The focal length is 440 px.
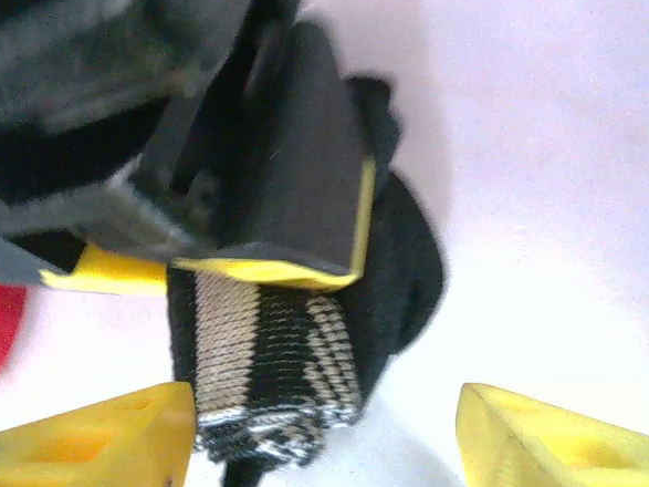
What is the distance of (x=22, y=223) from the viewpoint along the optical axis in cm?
6.7

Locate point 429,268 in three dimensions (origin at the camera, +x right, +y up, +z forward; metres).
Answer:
(0.031, -0.007, 0.128)

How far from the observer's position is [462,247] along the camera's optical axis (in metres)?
0.139

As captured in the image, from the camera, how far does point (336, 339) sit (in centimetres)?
10.7

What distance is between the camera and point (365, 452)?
0.130 meters

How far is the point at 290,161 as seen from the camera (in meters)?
0.077

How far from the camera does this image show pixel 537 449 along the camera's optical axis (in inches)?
2.45

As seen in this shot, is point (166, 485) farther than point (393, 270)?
No

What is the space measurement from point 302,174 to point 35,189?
0.135 feet

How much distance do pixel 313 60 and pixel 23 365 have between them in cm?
17.5

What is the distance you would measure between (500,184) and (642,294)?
51mm

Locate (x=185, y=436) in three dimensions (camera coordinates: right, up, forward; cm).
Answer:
(-2.8, -3.8, 8.5)

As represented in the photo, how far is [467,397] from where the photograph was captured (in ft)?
0.285

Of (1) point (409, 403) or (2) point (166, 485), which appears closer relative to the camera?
(2) point (166, 485)

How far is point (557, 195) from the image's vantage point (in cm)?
13.5

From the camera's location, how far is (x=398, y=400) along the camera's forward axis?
5.16 inches

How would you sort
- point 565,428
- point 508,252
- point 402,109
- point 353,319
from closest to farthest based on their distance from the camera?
point 565,428 < point 353,319 < point 508,252 < point 402,109

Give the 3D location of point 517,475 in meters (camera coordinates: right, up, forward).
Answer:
(0.029, -0.035, 0.065)

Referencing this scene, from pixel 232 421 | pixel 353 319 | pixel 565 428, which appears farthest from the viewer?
pixel 353 319

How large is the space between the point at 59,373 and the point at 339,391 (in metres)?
0.130

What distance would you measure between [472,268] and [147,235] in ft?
0.333

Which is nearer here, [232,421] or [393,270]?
[232,421]

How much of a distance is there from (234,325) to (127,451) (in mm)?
39
